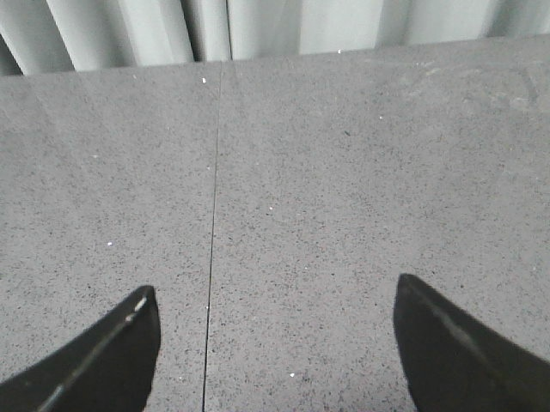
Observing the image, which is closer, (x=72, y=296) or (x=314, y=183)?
(x=72, y=296)

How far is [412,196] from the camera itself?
1.533ft

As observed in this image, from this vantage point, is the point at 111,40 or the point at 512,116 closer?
the point at 512,116

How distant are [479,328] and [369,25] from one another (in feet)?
2.11

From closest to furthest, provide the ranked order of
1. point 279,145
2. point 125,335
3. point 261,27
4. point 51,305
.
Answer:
point 125,335 < point 51,305 < point 279,145 < point 261,27

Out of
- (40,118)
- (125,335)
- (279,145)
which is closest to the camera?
(125,335)

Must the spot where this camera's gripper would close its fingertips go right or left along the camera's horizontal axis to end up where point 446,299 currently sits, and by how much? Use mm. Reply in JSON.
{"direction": "right", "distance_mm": 36}

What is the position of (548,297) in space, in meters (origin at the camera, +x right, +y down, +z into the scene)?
(0.248, 0.091, 0.382)

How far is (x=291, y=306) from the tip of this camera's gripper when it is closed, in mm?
283

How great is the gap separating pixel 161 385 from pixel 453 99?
0.49m

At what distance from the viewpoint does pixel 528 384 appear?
65 mm

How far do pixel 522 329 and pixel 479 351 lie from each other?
0.35 m

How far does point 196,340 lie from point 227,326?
0.03 m

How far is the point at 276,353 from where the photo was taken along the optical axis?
364 millimetres

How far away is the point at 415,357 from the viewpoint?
3.96 inches

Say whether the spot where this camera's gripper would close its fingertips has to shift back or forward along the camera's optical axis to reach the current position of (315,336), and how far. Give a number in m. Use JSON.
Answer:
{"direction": "forward", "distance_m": 0.255}

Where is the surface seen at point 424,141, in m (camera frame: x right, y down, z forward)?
(0.188, -0.068, 0.523)

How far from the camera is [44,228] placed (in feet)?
1.53

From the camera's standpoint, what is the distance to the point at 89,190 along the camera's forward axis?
1.644 feet

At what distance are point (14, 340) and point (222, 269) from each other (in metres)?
0.20

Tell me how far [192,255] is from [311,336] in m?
0.15

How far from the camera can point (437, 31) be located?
0.67m

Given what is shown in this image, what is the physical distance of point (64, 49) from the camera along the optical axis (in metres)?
0.69

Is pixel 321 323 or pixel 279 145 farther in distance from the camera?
pixel 279 145

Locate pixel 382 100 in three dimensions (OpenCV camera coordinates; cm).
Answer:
(15.1, -13.0, 57.9)

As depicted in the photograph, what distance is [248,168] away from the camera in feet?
1.67

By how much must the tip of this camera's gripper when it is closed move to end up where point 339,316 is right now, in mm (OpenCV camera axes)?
(57, 76, 265)
